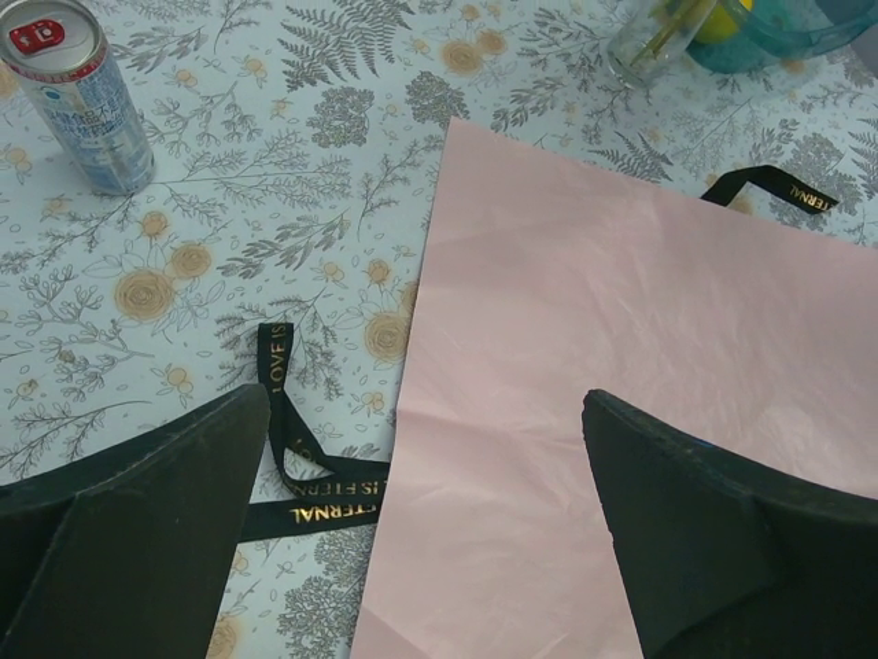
* **finger-to-black ribbon @ (339, 500) gap (cm):** 24.7
